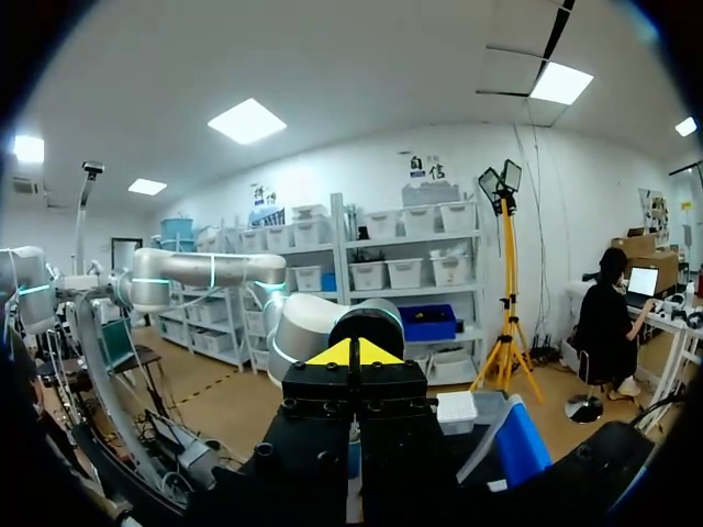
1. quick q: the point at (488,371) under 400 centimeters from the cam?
Yes.
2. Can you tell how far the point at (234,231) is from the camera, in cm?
241.2 centimeters.
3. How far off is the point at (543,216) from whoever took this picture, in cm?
186.3 centimeters.
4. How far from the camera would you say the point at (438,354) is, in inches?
74.2 inches.
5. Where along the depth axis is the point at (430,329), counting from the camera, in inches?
65.4 inches.
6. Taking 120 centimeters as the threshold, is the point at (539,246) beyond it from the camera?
Yes.
